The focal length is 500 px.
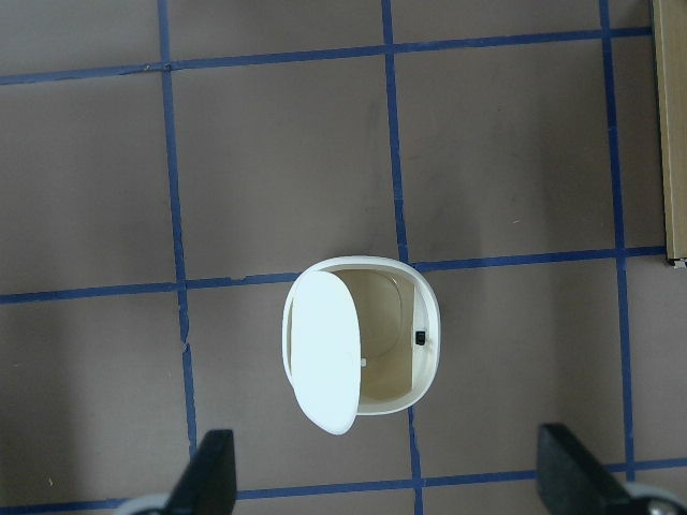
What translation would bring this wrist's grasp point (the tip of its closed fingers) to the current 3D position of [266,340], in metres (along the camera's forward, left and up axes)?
(0.388, 0.103, -0.035)

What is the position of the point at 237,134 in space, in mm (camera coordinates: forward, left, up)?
(538, 122, 130)

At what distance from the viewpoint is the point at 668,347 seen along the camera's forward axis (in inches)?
21.60

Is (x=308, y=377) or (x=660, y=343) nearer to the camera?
(x=308, y=377)

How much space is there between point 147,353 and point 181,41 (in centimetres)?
34.2

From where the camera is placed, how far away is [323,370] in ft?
1.357

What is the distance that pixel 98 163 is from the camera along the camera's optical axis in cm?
53.6

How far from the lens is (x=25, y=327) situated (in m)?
0.543

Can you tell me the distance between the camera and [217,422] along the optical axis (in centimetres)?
55.1

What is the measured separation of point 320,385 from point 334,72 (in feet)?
1.084

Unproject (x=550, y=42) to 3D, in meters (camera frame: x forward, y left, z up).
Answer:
(0.536, -0.217, 0.230)

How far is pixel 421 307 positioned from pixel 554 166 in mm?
250

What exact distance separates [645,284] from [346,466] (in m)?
0.388

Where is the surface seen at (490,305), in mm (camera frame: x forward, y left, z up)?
(547, -154, -56)

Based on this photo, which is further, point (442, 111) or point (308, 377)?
point (442, 111)

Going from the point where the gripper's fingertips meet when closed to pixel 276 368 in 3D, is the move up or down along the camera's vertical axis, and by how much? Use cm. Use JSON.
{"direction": "down", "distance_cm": 6.7}

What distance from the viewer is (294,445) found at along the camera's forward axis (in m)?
0.552

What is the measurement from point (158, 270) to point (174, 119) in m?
0.165

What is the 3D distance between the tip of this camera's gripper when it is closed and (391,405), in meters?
0.267

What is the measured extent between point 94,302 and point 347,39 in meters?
0.397

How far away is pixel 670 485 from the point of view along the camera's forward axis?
1.819 feet

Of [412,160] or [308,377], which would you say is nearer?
[308,377]

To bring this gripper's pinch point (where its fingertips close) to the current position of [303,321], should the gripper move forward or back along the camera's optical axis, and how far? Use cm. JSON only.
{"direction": "forward", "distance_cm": 25.2}

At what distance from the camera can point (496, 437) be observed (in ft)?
1.811

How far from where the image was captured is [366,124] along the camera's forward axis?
539mm
